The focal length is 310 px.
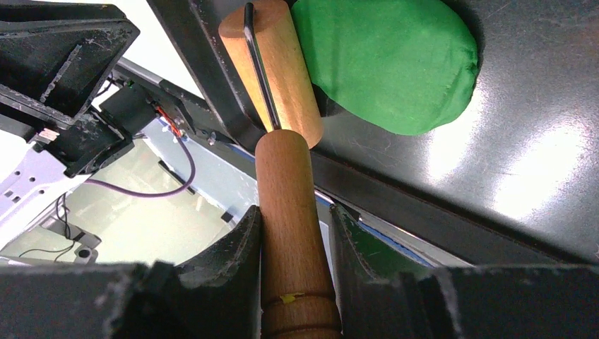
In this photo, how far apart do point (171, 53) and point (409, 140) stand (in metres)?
0.260

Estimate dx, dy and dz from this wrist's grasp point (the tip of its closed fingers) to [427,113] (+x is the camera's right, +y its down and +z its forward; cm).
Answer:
(6.6, -4.7, 0.9)

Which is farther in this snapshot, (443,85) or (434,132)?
(434,132)

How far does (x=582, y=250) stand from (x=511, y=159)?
74 millimetres

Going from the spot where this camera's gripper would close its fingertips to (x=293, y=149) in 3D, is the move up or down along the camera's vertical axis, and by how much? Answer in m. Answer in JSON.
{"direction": "up", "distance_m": 0.028}

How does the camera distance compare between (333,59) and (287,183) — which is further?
(333,59)

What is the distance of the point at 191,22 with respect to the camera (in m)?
0.237

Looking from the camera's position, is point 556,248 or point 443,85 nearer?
point 443,85

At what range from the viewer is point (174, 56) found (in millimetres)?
313

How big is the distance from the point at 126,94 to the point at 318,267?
17.37 inches

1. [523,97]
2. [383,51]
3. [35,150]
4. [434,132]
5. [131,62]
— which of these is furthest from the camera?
[131,62]

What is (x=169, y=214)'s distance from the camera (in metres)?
2.280

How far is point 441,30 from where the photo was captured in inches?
4.78

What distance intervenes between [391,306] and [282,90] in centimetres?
14.4

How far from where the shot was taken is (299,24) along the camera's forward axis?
0.169 metres

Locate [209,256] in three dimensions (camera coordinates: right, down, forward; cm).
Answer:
(-2.5, 2.4, 8.3)

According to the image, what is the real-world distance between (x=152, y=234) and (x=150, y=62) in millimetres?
2149

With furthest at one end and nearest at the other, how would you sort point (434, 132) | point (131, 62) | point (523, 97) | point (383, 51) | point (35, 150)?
point (131, 62), point (35, 150), point (434, 132), point (383, 51), point (523, 97)

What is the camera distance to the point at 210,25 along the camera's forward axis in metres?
0.234

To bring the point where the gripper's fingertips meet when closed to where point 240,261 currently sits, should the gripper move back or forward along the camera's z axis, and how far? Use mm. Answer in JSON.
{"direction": "back", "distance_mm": 67}

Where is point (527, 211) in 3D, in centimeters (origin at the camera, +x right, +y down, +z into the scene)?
(13.0, 2.4, 17.4)

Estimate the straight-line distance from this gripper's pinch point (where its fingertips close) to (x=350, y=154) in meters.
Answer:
0.110

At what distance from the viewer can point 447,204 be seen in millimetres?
218

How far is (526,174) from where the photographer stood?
0.155 meters

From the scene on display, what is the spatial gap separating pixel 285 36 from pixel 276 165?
7.1 cm

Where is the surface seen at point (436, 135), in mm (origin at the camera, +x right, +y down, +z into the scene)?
(77, -20, 174)

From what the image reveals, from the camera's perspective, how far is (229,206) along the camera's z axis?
0.769 m
